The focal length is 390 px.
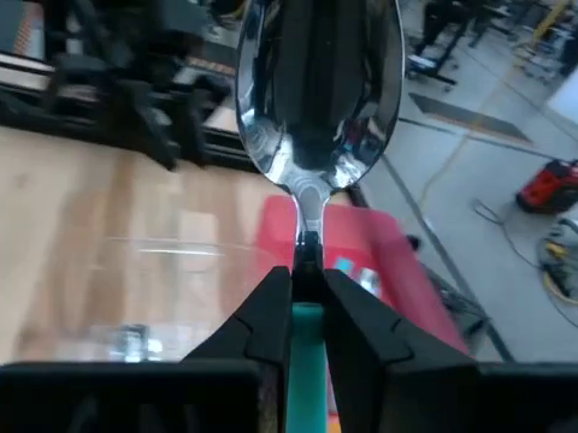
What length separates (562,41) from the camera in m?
5.18

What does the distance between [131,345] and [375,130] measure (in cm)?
31.7

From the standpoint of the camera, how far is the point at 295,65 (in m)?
0.10

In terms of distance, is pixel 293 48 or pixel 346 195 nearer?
pixel 293 48

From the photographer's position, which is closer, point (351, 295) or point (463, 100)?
point (351, 295)

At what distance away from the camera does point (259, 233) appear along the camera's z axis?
1.600 feet

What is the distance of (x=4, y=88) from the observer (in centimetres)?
48.1

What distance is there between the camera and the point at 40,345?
311 millimetres

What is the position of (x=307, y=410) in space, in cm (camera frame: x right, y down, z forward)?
(0.4, 4.6, 9.2)

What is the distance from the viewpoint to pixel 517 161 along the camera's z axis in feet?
12.58

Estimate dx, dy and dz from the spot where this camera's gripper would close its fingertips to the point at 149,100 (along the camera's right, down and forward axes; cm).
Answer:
(-12.2, -11.7, 21.3)

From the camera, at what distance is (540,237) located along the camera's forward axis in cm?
285.3

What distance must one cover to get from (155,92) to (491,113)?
503.1cm

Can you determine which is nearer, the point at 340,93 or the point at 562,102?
the point at 340,93

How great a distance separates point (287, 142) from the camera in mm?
109

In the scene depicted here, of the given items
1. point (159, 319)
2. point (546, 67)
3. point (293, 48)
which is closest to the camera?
point (293, 48)

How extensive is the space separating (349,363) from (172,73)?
1.127 feet

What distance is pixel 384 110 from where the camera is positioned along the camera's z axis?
10.9cm

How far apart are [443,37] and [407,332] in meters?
5.62

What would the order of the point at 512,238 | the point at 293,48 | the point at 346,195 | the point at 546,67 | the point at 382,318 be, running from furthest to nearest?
the point at 546,67, the point at 512,238, the point at 346,195, the point at 293,48, the point at 382,318

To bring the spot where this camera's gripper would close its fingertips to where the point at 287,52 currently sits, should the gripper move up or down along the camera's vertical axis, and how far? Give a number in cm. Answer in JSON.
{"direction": "up", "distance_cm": 6.3}

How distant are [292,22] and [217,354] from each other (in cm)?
8.5

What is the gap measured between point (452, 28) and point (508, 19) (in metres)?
1.09

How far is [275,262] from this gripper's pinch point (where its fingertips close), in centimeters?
37.6

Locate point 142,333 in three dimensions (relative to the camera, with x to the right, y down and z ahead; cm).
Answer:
(-13.6, 10.9, 35.4)

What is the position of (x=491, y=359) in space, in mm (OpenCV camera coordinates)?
(908, 641, 1788)

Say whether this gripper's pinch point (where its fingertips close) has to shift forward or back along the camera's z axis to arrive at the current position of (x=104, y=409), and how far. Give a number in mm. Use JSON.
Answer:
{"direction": "back", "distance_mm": 75}
